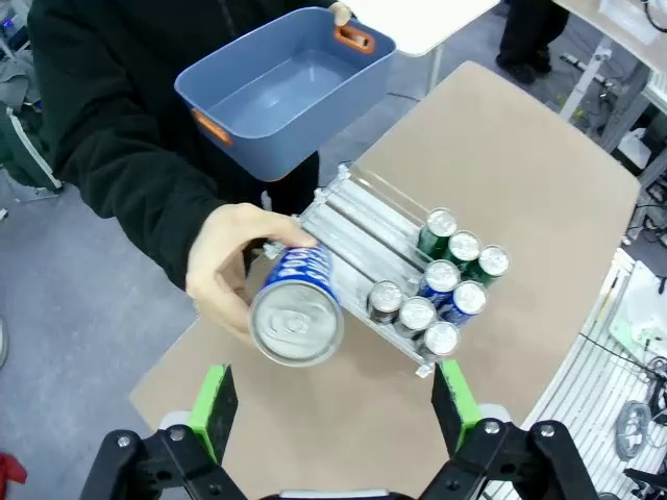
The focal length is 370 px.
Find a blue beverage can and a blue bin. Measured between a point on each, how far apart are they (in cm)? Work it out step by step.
Blue beverage can: at (441, 278), depth ≈ 54.9 cm
Blue bin: at (281, 89), depth ≈ 55.6 cm
Offset in the image plane ≈ 38.7 cm
Depth offset = 55.6 − 54.9 = 0.7 cm
Distance = √(offset in the image plane² + depth offset²) = √(38.7² + 0.7²) = 38.7 cm
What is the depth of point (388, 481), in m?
0.569
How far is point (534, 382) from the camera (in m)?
0.612
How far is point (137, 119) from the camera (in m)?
0.418
